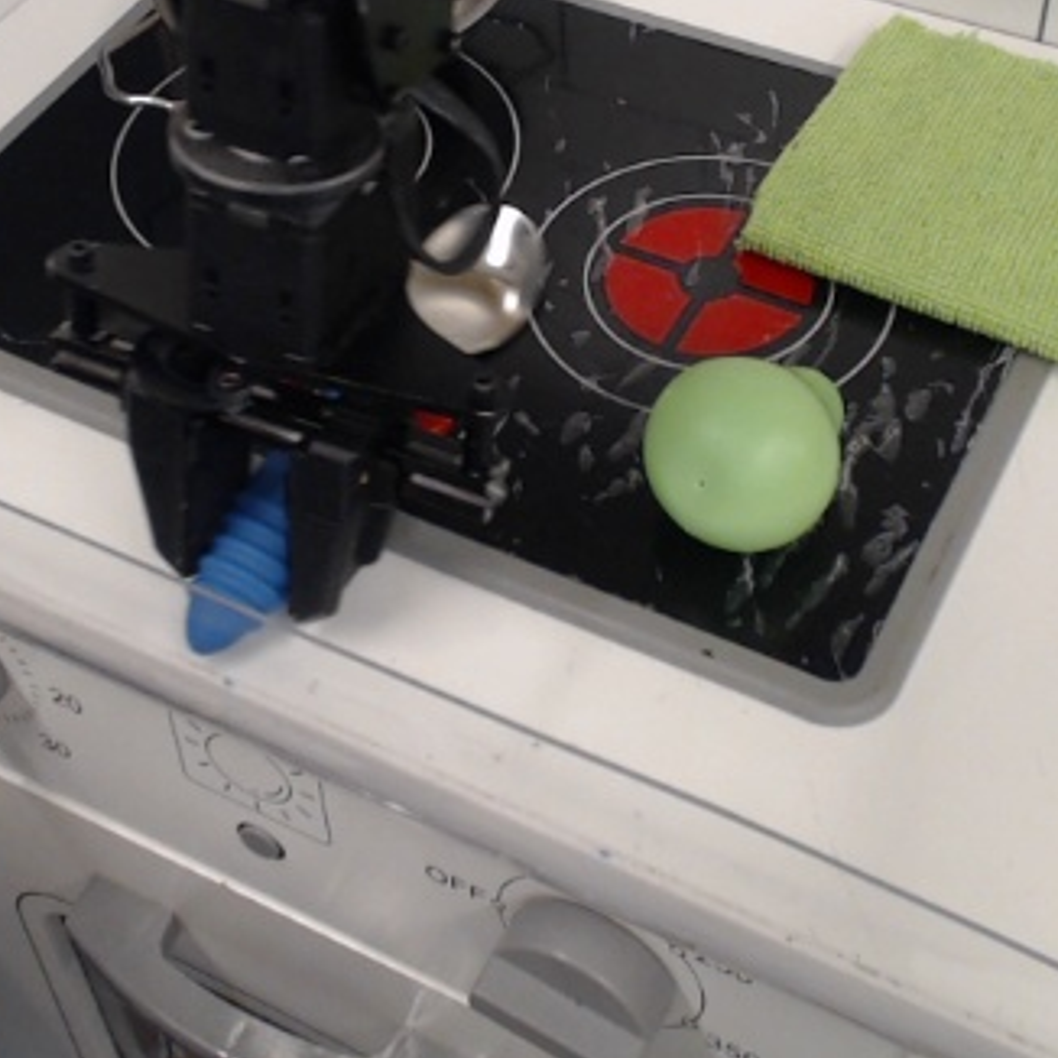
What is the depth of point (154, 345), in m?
0.41
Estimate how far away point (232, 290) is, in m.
0.38
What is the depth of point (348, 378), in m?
0.38
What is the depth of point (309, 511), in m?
0.40
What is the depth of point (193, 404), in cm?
40.4
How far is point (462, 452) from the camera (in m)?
0.39
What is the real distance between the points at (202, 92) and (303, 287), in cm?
4.1
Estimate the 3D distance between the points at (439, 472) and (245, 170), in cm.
7.5
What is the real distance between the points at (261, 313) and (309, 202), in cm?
2.9
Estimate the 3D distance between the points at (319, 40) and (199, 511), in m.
0.12
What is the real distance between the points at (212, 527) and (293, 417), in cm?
4.6
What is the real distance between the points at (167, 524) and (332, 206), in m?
0.09
